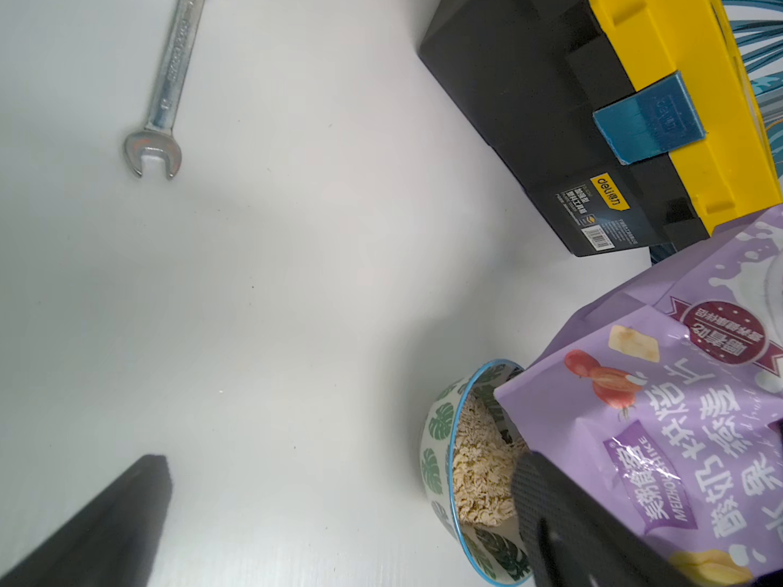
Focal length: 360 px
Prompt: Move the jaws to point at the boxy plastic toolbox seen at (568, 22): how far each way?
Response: right: 17.1 cm, then up: 11.6 cm

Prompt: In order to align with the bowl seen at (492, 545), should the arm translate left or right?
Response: right

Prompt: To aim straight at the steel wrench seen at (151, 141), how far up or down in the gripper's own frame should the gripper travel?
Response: up: 5.6 cm

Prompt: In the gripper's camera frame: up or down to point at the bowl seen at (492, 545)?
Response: down

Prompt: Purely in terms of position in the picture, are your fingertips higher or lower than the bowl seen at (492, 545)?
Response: higher

